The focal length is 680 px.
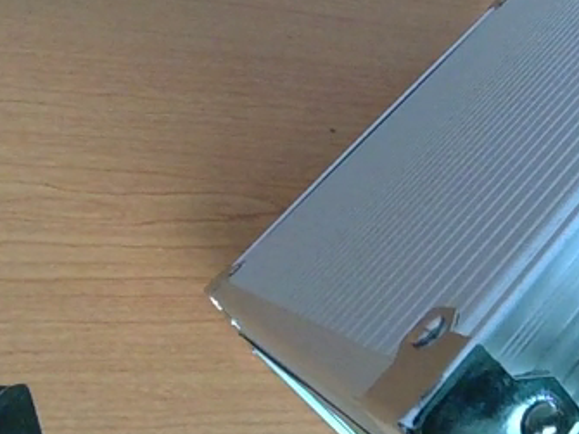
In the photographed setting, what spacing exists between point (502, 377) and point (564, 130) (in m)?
0.05

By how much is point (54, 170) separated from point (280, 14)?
0.444ft

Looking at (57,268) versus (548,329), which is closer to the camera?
(548,329)

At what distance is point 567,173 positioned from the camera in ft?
0.35

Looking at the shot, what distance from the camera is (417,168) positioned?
17.1 cm

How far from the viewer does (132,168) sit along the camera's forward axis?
32.5 centimetres

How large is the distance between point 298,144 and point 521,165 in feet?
0.72

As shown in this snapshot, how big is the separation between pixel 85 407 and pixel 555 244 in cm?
25.9

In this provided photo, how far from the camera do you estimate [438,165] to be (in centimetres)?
15.9

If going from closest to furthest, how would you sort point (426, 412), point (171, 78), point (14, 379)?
point (426, 412) < point (14, 379) < point (171, 78)

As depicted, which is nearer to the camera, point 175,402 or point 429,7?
point 175,402

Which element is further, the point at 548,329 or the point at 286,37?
the point at 286,37

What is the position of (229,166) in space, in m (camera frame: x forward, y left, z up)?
(0.331, 0.029, 0.025)

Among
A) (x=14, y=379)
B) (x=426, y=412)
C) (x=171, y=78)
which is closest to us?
(x=426, y=412)

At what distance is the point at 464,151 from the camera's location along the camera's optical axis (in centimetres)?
15.1

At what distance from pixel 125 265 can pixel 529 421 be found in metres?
0.26

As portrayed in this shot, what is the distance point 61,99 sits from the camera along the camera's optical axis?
32.6 cm

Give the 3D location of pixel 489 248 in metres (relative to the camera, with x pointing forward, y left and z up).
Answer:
(0.107, -0.032, -0.005)

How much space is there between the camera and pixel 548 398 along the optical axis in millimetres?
87

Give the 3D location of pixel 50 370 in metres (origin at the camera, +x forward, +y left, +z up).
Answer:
(0.307, 0.104, -0.067)

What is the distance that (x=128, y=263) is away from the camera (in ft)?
1.04

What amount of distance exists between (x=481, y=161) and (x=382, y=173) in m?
0.06

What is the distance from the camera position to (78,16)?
33.3 cm
